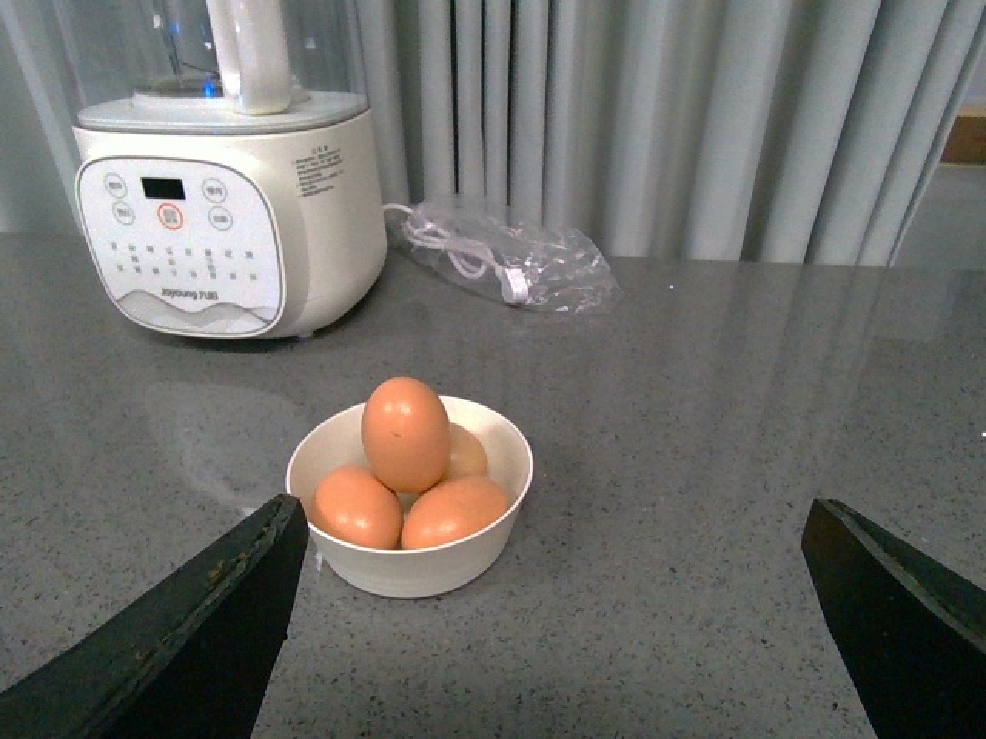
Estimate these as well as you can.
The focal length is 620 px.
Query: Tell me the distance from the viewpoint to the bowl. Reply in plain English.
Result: Roughly 0.270 metres.
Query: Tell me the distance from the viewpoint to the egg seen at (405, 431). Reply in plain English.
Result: Roughly 0.280 metres.
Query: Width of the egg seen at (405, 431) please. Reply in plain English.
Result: I'd estimate 0.042 metres.
